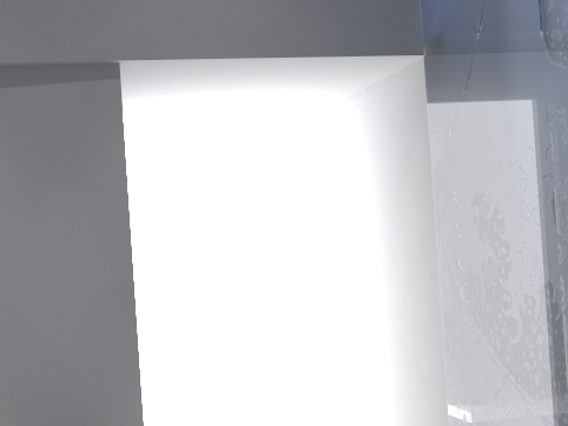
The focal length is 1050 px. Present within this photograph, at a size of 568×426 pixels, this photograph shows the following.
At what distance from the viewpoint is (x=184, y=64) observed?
3.17 meters

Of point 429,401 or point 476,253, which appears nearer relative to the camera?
point 476,253

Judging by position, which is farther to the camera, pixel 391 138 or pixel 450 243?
pixel 391 138

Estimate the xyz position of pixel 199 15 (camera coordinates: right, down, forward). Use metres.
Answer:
(-0.25, -0.58, 3.11)

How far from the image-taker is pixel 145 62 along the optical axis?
310 cm

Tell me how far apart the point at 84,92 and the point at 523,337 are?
1.42 metres

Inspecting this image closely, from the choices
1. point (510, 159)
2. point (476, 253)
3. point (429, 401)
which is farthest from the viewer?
point (429, 401)

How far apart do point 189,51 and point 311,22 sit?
392 mm

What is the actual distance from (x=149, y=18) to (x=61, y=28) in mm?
254

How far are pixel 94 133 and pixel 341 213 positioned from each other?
1.50 meters

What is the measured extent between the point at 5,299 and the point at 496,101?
1.47 m

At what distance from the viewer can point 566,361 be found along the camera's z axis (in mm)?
2490

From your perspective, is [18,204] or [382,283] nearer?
[18,204]

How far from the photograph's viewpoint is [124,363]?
3029 mm

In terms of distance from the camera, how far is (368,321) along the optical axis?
403cm

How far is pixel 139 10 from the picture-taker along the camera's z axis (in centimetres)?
306

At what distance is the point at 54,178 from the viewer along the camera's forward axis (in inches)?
118

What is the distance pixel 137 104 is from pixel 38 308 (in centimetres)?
116

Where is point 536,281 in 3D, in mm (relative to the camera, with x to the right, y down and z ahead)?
(633, 173, 2614)

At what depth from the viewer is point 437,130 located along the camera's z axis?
10.5 feet

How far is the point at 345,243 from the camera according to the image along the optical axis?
4.26m

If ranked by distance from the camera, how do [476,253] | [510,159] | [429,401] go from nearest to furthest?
[510,159] → [476,253] → [429,401]

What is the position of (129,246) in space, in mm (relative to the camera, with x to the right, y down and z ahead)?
(-453, 98, 3049)
